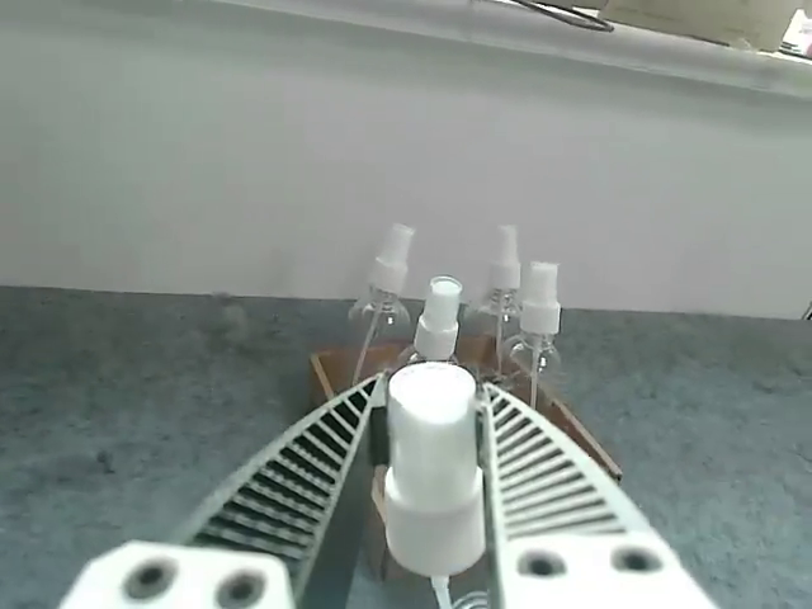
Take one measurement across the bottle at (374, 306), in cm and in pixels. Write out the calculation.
Actual size ≈ 3.4 cm
Opposite edges: (353, 305), (406, 310)
Apparent size = √((406 − 353)² + (310 − 305)²) = 53 px
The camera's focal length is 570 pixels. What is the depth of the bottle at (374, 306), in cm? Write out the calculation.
Depth = focal length × actual size ÷ apparent size = 570 × 3.4 ÷ 53 = 36.6 cm
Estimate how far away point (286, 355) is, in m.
0.453
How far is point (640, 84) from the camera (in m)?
0.477
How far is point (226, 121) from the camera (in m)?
0.440
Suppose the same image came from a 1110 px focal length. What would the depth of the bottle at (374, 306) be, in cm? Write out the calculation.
Depth = focal length × actual size ÷ apparent size = 1110 × 3.4 ÷ 53 = 71.2 cm
